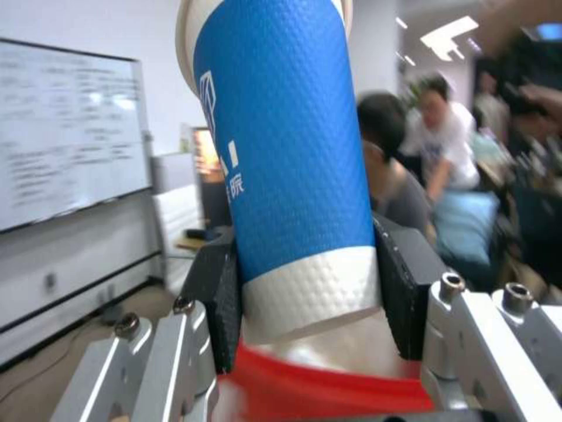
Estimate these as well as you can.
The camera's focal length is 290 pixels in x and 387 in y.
the blue paper cup at pixel (287,146) depth (cm) = 9
sensor-to-spot at pixel (98,85) distance (cm) = 220
camera range to the spot at pixel (291,27) (cm) = 9
closest between the spot at pixel (91,230) and the spot at pixel (295,215) = spot at pixel (295,215)
the spot at pixel (261,240)/the spot at pixel (84,50) farther from lens = spot at pixel (84,50)
the spot at pixel (295,64) depth value (cm) = 9
Euclidean the spot at pixel (98,85)–the blue paper cup at pixel (287,146) (cm) = 264
